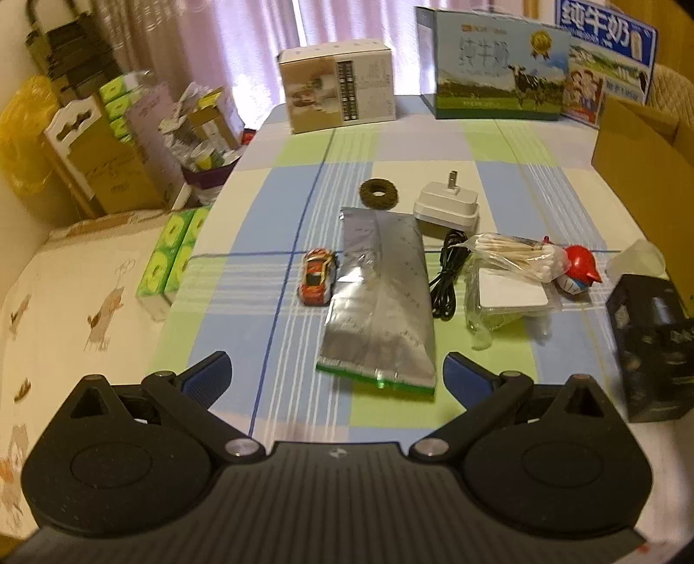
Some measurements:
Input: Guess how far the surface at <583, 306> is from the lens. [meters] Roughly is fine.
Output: 0.24 meters.
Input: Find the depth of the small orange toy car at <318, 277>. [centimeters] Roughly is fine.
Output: 29 centimeters.
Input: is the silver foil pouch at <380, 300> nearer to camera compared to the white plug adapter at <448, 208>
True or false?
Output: True.
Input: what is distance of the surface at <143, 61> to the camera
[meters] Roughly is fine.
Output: 1.17 meters.
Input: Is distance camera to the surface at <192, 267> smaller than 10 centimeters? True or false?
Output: False.
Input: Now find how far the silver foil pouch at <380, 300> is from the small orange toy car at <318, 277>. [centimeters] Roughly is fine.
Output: 8 centimeters.
